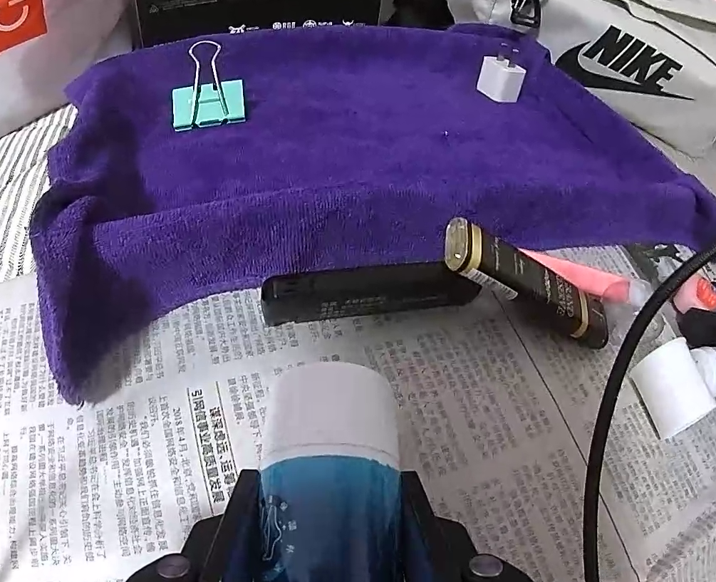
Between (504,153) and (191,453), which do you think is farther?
(504,153)

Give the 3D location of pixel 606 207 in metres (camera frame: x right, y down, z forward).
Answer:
(0.120, -0.046, 0.187)

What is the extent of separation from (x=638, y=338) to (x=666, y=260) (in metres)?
0.095

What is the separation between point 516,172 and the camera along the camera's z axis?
231 millimetres

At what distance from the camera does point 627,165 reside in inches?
9.79

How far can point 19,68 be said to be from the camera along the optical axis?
207mm

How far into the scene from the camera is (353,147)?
0.223 m

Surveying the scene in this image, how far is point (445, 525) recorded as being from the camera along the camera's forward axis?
0.267 feet

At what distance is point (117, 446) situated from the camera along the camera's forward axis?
4.62 inches

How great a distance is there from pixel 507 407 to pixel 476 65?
288 millimetres

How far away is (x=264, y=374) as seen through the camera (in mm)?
141

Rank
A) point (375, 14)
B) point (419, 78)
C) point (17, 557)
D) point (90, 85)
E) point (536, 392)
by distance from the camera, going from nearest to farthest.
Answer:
point (17, 557) < point (536, 392) < point (90, 85) < point (419, 78) < point (375, 14)

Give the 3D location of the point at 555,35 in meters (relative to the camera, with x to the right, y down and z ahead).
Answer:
(0.170, -0.229, 0.303)

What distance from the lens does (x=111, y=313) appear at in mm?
132

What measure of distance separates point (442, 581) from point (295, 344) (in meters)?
0.099

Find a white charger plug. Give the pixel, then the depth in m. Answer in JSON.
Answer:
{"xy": [503, 78], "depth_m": 0.283}

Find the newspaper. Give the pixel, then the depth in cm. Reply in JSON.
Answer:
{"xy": [49, 448], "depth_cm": 11.2}

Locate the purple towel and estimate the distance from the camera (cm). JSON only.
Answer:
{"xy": [335, 162], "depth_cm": 21.3}

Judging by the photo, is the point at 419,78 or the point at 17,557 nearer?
the point at 17,557

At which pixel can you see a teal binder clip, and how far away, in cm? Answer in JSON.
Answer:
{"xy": [209, 102], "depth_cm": 22.7}

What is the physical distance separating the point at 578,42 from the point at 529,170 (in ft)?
0.619
